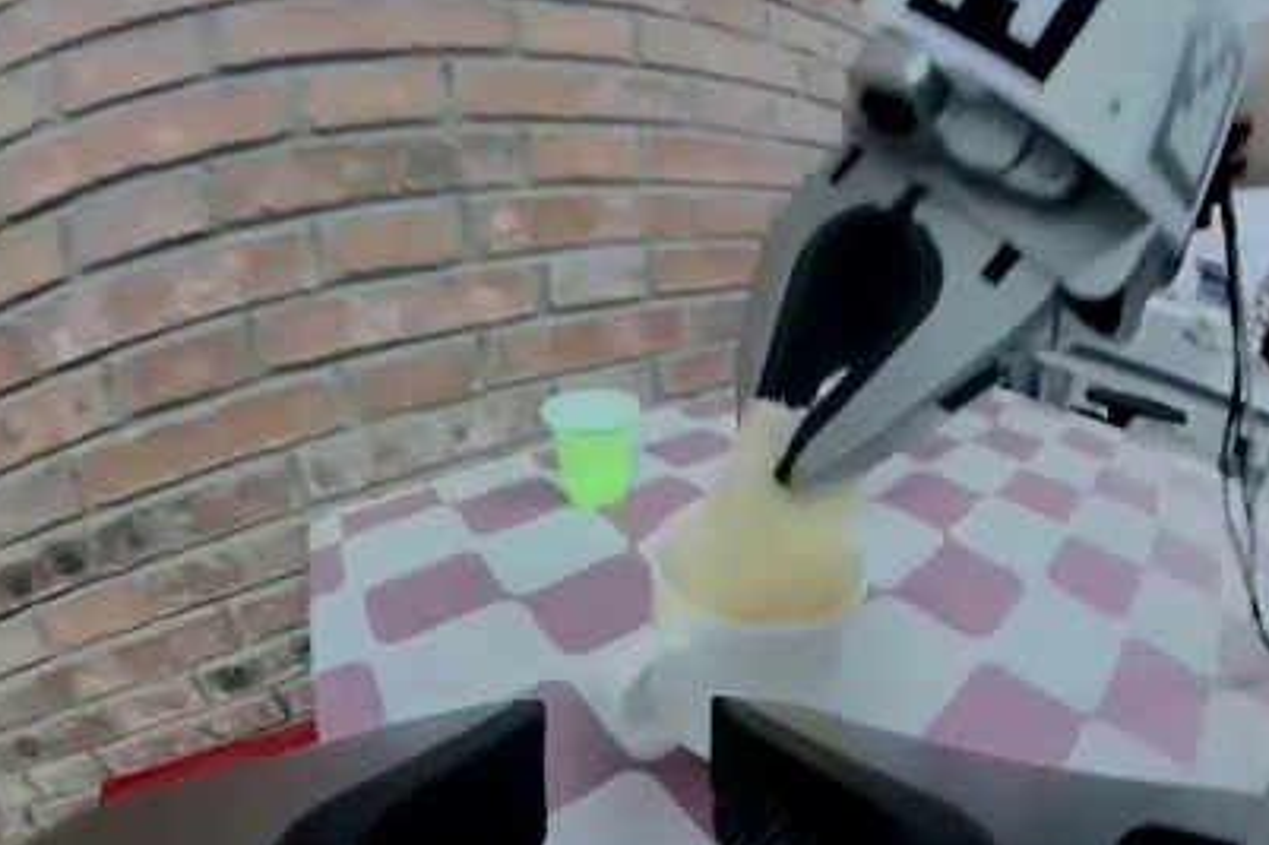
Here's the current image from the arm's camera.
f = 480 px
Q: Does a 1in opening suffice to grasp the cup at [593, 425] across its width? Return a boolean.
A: False
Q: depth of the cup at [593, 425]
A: 373mm.
